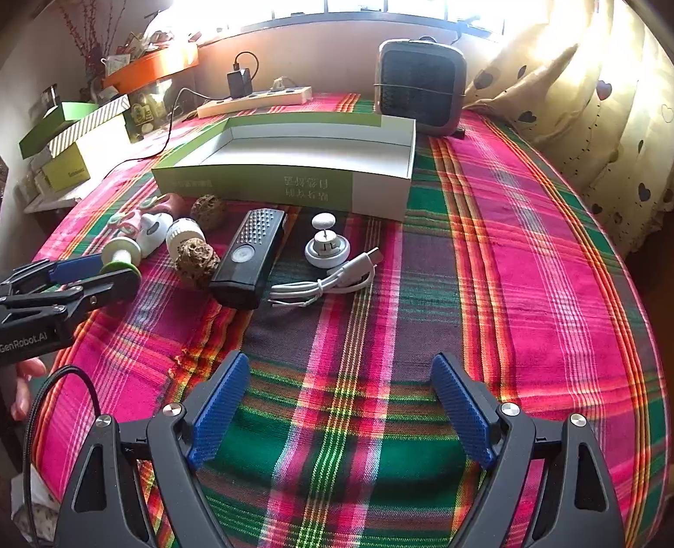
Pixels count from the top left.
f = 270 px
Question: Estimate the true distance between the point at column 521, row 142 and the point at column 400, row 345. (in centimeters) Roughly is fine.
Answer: It's about 47 cm.

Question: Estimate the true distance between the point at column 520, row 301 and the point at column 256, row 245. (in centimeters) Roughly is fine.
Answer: It's about 16 cm.

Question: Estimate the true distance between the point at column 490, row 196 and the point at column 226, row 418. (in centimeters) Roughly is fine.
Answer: It's about 26 cm.

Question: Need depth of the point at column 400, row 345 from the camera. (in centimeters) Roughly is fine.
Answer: I'd estimate 12 cm.

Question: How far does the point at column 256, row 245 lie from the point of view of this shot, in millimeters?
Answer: About 142 mm.

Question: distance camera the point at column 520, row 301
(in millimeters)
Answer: Roughly 137 mm.

